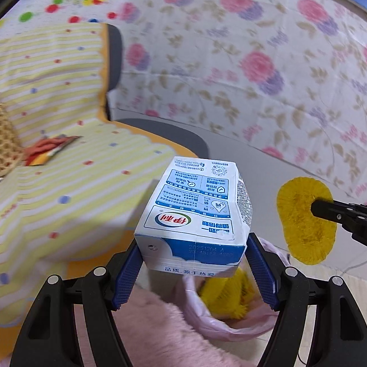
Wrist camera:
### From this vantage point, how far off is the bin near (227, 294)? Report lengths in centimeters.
roughly 43.3 centimeters

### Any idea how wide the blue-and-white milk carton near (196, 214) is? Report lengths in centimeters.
roughly 6.8 centimeters

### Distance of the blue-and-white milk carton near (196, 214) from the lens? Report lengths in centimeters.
roughly 10.6 centimeters

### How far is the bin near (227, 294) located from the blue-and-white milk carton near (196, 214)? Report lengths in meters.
roughly 0.439 meters

